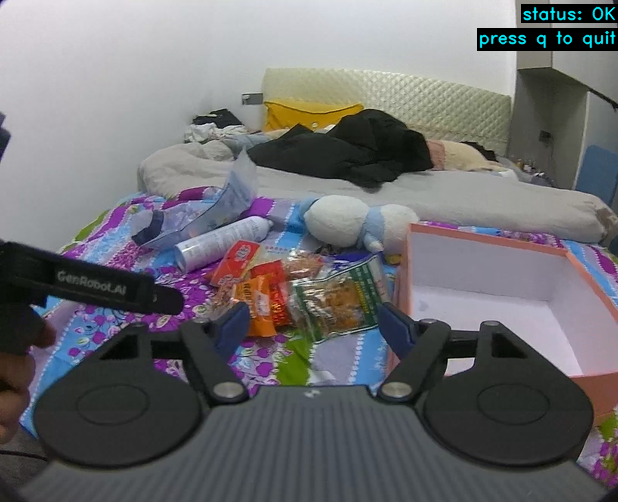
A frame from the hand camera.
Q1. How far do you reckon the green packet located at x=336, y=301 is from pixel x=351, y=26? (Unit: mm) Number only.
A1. 2038

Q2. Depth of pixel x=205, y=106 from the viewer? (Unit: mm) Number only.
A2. 1938

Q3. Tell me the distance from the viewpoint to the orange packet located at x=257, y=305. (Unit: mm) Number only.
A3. 379

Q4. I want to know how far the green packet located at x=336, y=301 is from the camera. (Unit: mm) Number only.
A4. 411

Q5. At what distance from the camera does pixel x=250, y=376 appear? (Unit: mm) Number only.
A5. 312

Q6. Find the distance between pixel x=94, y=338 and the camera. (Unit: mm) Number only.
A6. 316

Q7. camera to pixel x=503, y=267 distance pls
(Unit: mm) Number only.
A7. 434

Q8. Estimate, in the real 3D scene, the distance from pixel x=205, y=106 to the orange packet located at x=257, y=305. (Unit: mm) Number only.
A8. 2052

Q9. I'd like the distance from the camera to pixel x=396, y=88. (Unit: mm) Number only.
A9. 1726

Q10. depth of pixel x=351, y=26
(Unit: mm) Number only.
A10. 1637

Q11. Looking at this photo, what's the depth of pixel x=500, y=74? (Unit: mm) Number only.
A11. 1552

